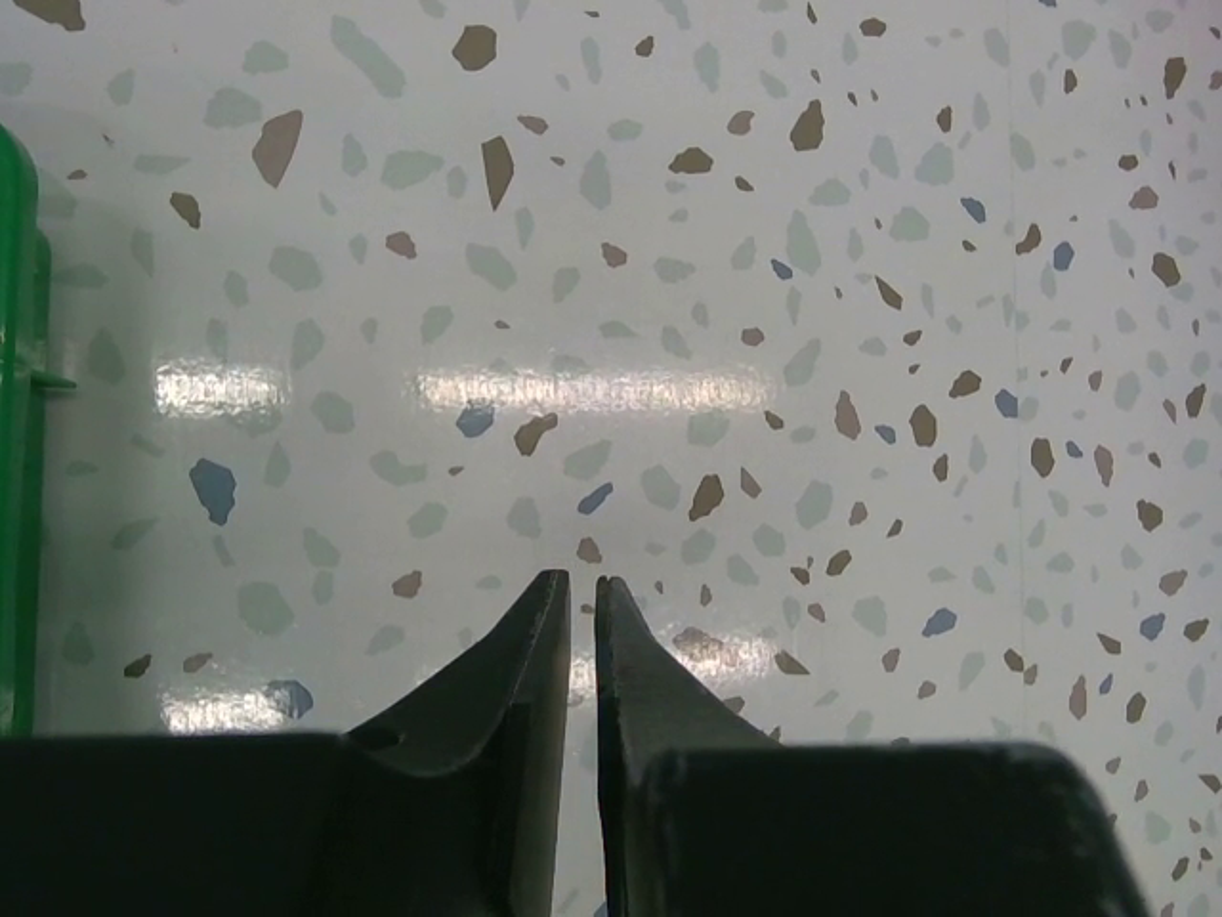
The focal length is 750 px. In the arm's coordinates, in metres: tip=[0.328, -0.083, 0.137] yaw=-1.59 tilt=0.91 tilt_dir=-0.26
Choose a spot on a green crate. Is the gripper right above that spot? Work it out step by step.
Green crate: at (14, 377)
Going straight down, the gripper lands at: (493, 543)
Gap right in the image ≈ -0.123 m
Gap up in the image ≈ 0.046 m
Image right, in the arm's axes = (cos(yaw), sin(yaw)) = (cos(-1.59), sin(-1.59)) = (-0.019, -1.000)
Image up, in the arm's axes = (-sin(yaw), cos(yaw)) = (1.000, -0.019)
Move = gap right × image right + gap up × image up = -0.123 × (-0.019, -1.000) + 0.046 × (1.000, -0.019) = (0.048, 0.122) m
New position = tip + move = (0.328, -0.083) + (0.048, 0.122) = (0.376, 0.039) m
Length of the move = √(0.048² + 0.122²) = 0.131 m
Lined up (within 0.02 m)? 0.131 ≥ 0.02, so no
